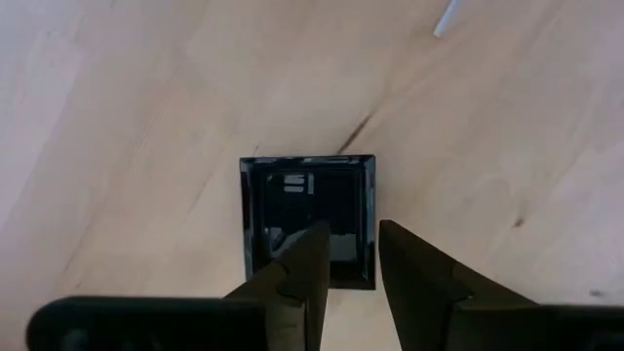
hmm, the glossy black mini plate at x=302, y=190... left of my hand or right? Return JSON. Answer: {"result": "left"}
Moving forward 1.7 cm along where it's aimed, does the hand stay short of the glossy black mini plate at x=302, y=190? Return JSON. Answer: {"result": true}
